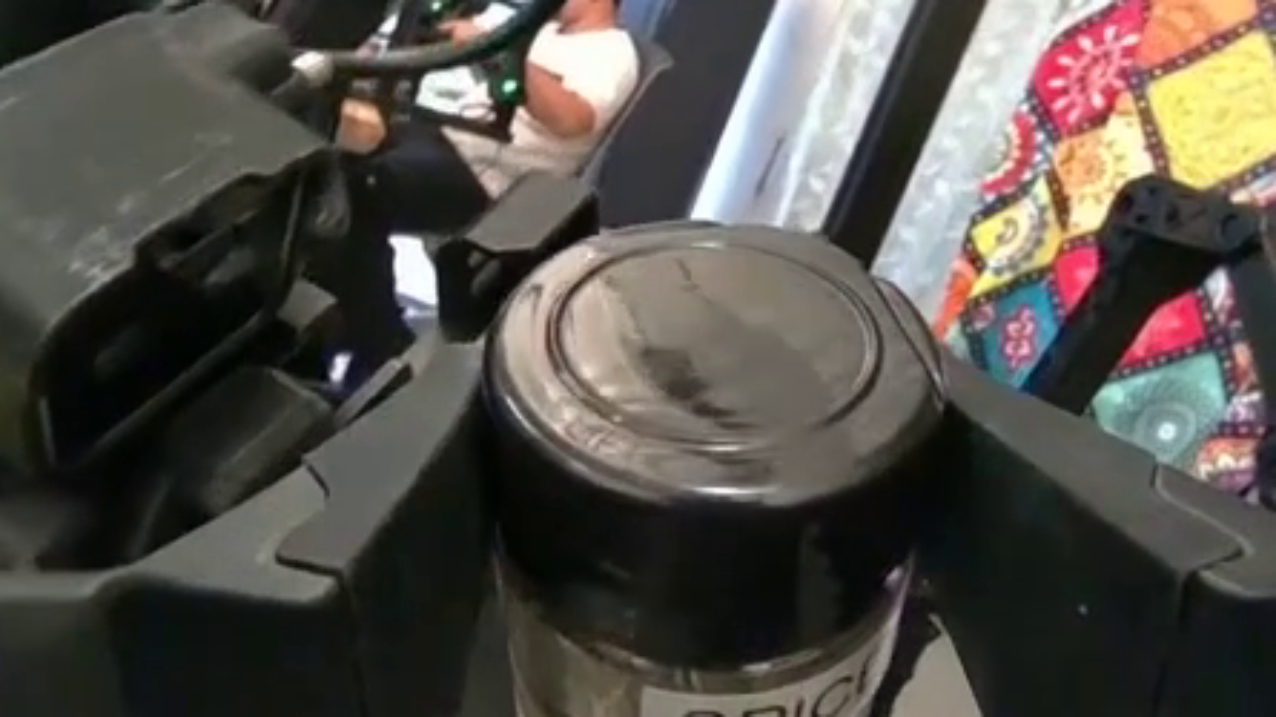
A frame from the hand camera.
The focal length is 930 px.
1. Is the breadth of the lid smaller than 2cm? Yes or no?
no
